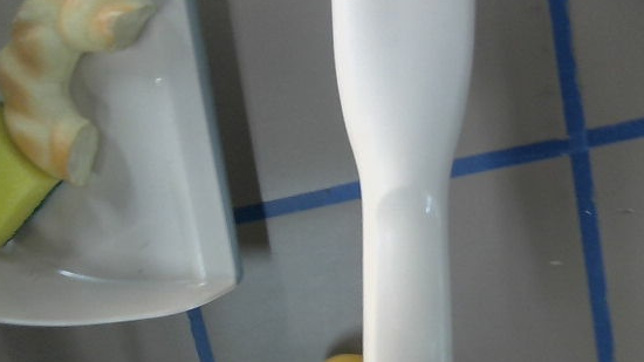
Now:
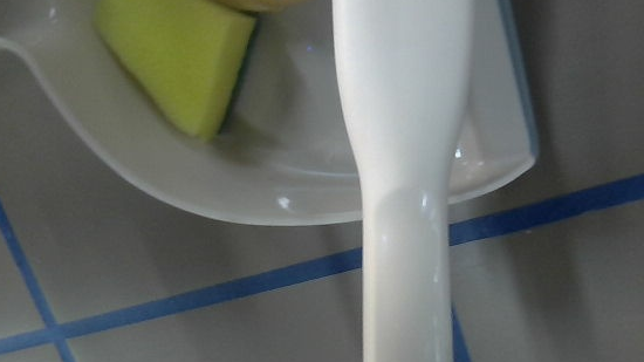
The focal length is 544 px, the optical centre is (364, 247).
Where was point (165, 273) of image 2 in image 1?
out of view
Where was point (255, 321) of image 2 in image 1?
out of view
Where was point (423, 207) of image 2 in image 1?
moved
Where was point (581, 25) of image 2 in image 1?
out of view
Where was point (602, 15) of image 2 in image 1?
out of view
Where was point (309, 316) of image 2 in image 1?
out of view
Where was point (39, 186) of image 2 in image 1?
out of view
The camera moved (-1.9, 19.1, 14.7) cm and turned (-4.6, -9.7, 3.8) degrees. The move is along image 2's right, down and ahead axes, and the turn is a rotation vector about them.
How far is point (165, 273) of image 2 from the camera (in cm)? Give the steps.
In image 1: out of view, so can't triangulate
Depth ≈ 29.2 cm
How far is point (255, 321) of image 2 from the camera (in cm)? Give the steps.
In image 1: out of view, so can't triangulate
Depth ≈ 28.4 cm
